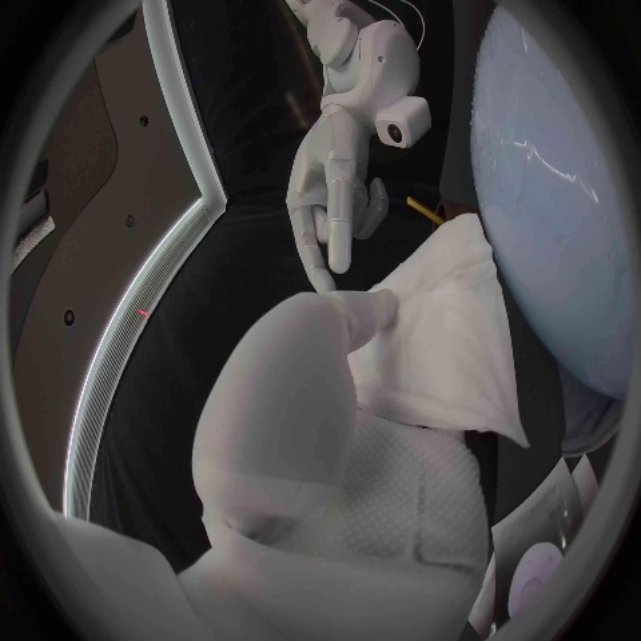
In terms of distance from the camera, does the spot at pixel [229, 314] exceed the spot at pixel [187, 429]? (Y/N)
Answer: Y
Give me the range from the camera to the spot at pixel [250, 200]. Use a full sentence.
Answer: From the lens, the spot at pixel [250, 200] is about 1246 mm away.
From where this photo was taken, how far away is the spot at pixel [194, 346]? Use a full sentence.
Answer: Seen from the camera, the spot at pixel [194, 346] lies at a depth of 768 mm.
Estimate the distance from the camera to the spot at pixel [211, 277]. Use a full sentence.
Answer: The spot at pixel [211, 277] has a depth from the camera of 963 mm.
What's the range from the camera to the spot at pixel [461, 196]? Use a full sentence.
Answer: The spot at pixel [461, 196] lies at roughly 339 mm from the camera.
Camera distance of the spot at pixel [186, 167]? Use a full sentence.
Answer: The spot at pixel [186, 167] has a depth from the camera of 915 mm.
